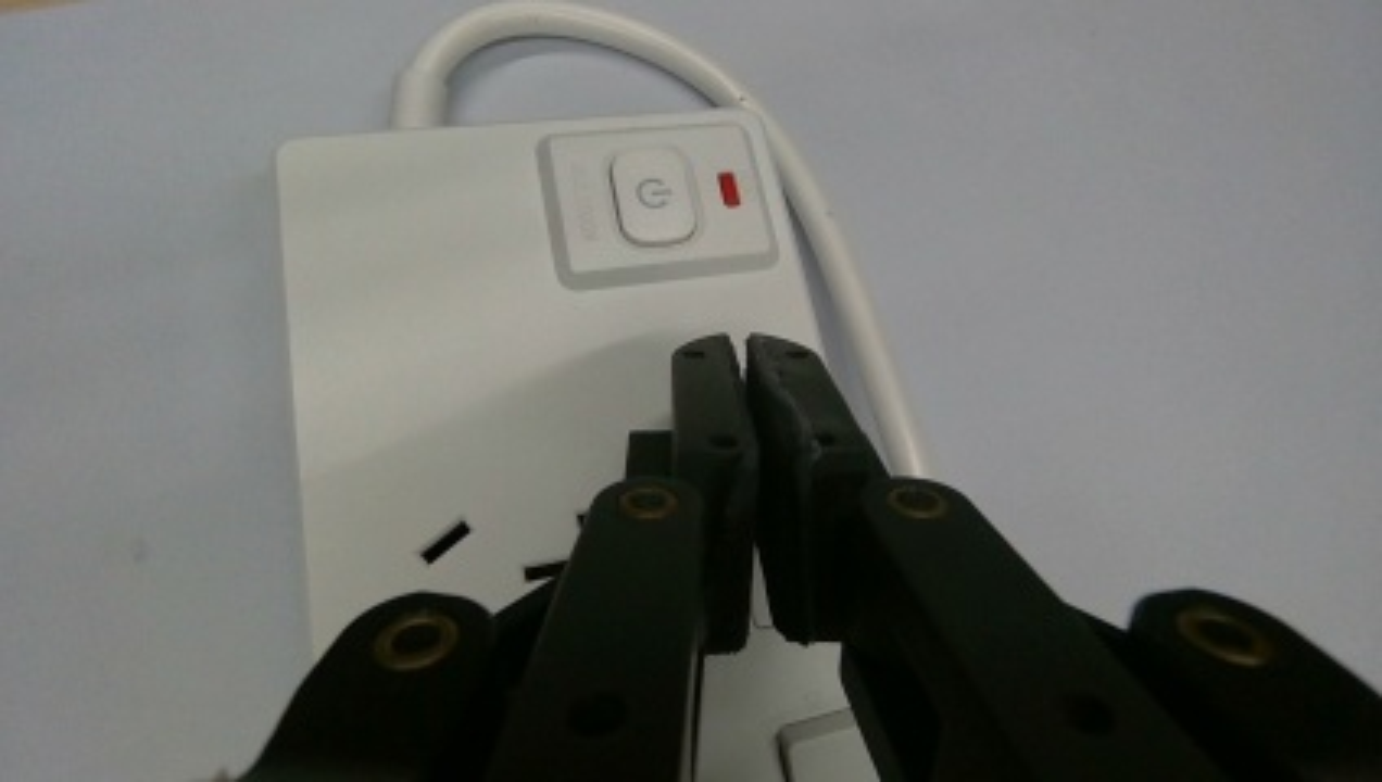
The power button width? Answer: 1.3 cm
